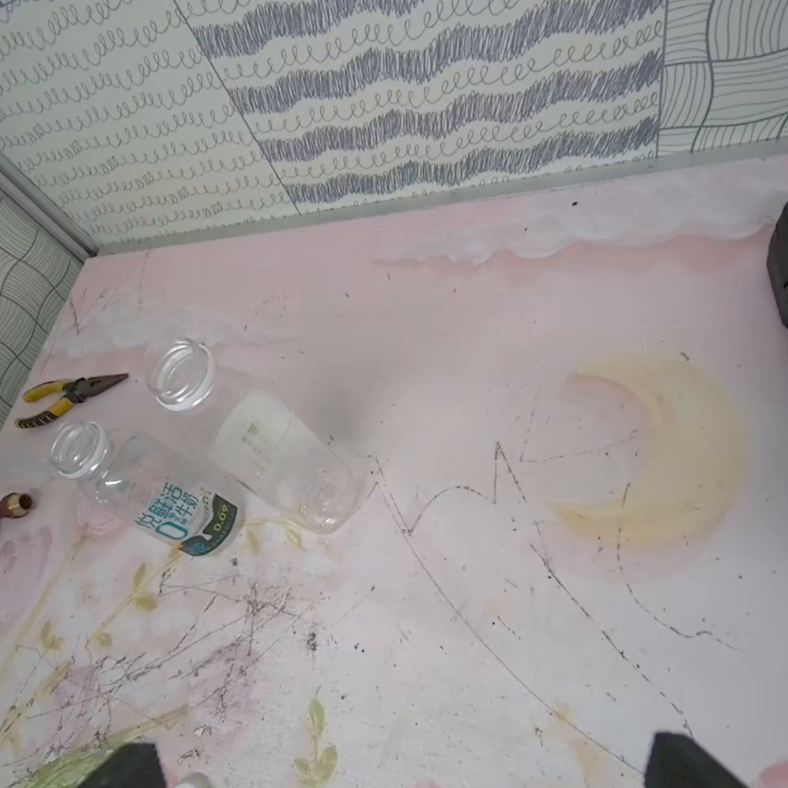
Query: Let's figure out how wide the short bottle at (233, 426) is. Answer in meters. Format: JSON
Result: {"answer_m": 0.056}
Query: The length of the shorter bottle at (164, 492) is what, in meters? Format: JSON
Result: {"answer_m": 0.157}
